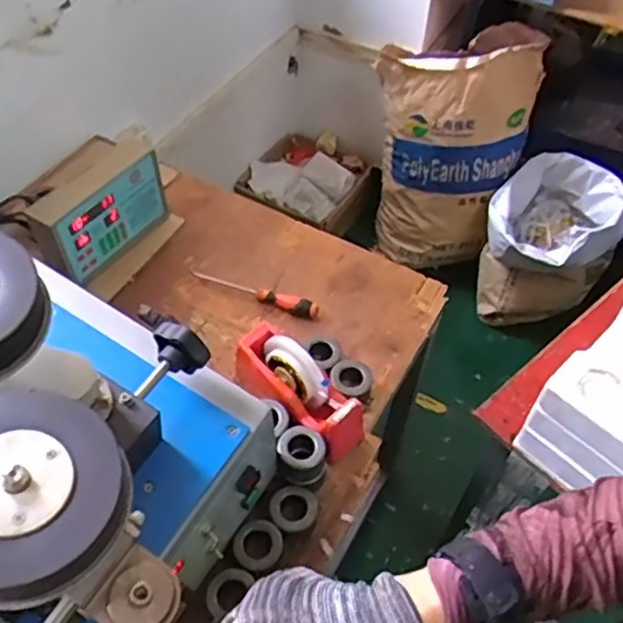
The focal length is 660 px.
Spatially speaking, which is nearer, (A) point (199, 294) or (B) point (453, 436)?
(A) point (199, 294)

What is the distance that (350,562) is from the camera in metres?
1.43

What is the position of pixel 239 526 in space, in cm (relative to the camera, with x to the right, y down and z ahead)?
(-9.1, 27.1, 83.3)

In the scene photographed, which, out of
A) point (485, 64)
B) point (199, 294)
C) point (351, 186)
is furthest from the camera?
point (351, 186)

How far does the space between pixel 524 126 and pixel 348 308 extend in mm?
892

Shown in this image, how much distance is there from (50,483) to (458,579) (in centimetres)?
27.0

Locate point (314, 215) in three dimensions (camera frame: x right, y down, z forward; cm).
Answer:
(1.0, -26.5, 181.1)

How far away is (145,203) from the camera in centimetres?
111.1

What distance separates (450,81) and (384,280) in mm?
655

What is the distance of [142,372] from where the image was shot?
749 millimetres

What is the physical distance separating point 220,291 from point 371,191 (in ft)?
2.96

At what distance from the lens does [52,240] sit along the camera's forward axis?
3.284ft

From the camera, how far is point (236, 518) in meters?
0.86

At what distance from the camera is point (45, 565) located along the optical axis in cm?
42.3

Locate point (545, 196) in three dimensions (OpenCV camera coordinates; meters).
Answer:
(0.638, -0.314, 1.788)

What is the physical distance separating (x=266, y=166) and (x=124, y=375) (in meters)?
1.27

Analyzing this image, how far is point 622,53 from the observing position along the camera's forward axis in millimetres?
2160

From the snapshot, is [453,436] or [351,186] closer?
[453,436]

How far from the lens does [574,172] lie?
1705mm

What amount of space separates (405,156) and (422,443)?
0.73 meters

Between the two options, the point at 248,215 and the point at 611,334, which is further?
the point at 248,215

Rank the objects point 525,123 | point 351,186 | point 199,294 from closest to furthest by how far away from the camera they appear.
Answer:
point 199,294 < point 525,123 < point 351,186

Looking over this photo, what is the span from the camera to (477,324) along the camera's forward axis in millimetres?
1811
